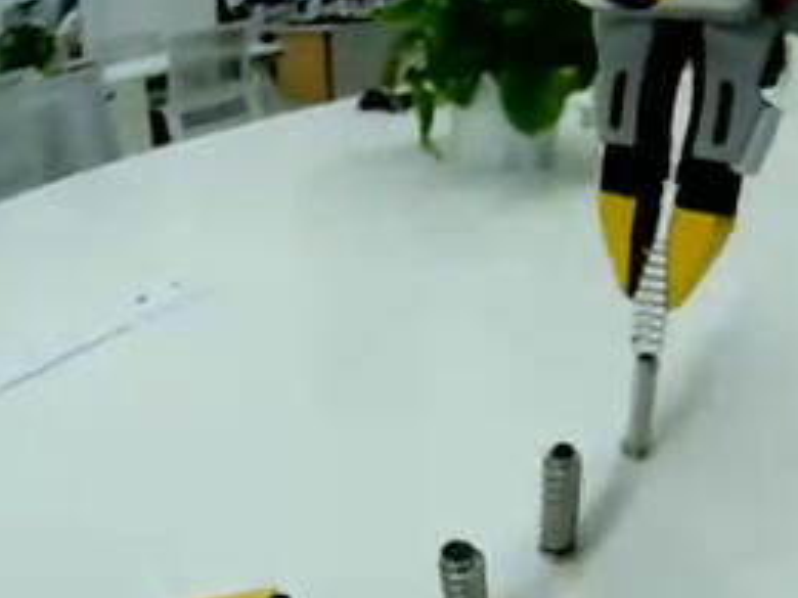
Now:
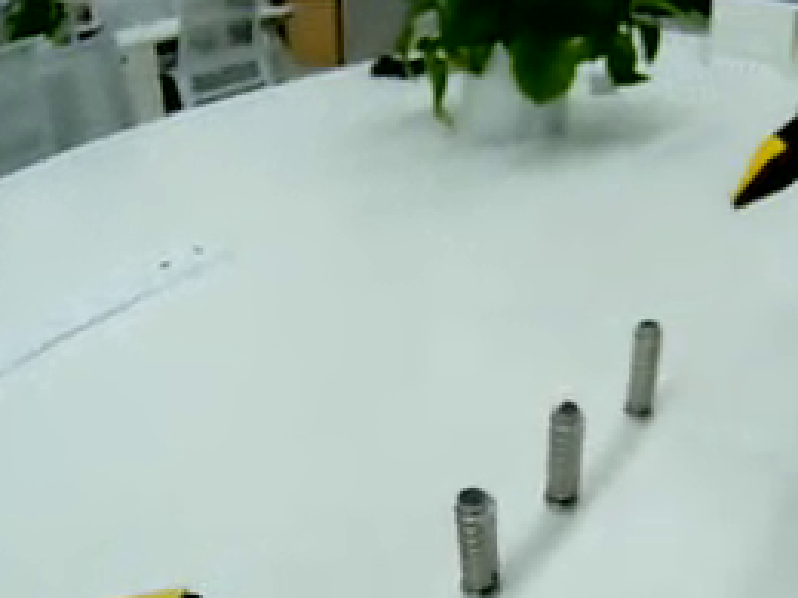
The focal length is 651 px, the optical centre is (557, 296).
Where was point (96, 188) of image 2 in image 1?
[80, 222]
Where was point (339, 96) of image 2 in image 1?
[326, 129]
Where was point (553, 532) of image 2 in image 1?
[549, 585]
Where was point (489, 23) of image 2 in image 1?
[476, 52]
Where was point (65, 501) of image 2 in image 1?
[36, 544]
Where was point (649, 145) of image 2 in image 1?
hidden
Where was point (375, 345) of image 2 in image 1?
[360, 385]
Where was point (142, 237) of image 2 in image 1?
[124, 272]
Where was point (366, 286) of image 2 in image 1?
[351, 324]
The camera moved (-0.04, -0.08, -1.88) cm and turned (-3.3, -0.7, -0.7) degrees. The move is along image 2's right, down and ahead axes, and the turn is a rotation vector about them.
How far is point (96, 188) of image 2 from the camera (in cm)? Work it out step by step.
Same point in image 1: (80, 222)
Lens distortion: too large to triangulate
Depth ≈ 66.3 cm
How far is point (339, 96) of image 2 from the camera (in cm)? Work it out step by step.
Same point in image 1: (326, 129)
Lens distortion: too large to triangulate
Depth ≈ 101.0 cm
